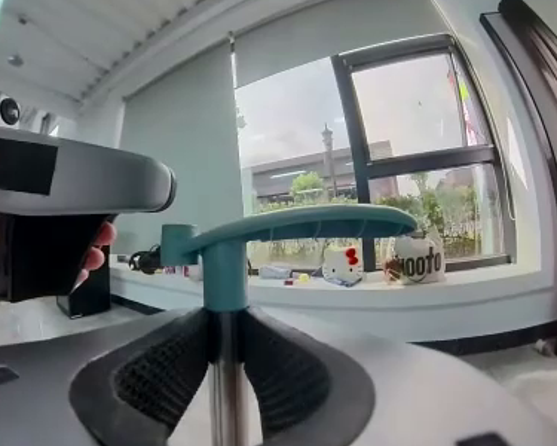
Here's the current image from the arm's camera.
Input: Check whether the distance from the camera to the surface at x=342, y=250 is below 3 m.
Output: Yes.
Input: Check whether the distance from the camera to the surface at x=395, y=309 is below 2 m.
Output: Yes.
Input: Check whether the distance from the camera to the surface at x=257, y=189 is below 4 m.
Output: Yes.
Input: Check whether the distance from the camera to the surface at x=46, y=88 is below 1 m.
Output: No.
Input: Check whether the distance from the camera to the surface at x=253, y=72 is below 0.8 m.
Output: No.
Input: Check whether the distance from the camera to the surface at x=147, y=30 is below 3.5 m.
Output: Yes.
